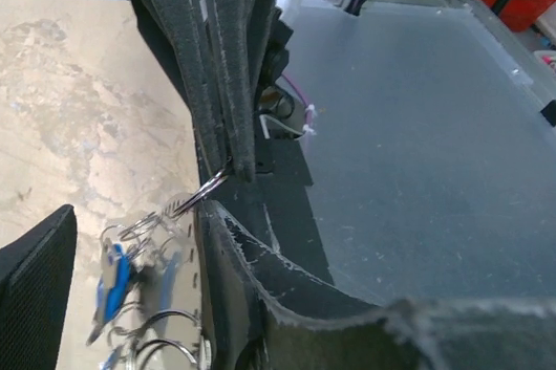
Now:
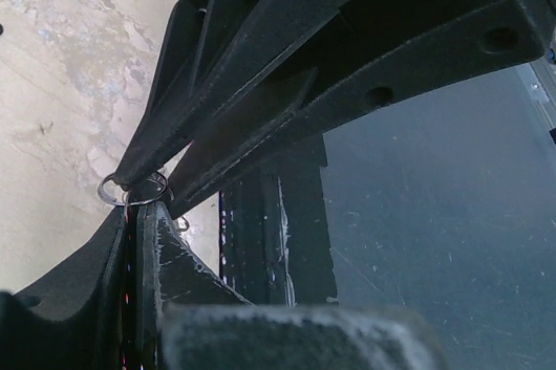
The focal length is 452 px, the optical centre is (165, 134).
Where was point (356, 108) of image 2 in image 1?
moved
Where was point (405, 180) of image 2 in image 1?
[397, 185]
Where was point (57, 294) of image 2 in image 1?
on the gripper
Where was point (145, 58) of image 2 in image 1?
[116, 112]
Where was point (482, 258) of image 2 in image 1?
[494, 251]
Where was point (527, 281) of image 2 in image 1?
[548, 267]
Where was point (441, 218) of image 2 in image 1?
[441, 217]
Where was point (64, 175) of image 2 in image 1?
hidden
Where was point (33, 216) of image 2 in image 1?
hidden
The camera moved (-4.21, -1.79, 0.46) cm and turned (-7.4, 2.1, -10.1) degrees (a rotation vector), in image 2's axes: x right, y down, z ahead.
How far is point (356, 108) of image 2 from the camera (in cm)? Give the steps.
Same point in image 1: it moved, so can't triangulate
Depth ~ 13.4 cm
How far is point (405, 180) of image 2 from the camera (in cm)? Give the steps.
Same point in image 1: (397, 185)
Lens distortion: small
Without the rotation = (397, 185) rotated by (7.4, -2.1, 10.1) degrees = (367, 164)
Shift in x = 367 - 405 = -38 px
Pixels from centre = 367 - 165 = 202 px
Depth = (focal length * move right - pixels from centre * move ahead) / shift = (452 * (-4.21) - 202 * 0.46) / (-38) = (-1902.92 - 92.92) / (-38) = -1995.84 / (-38) = 52.5 cm
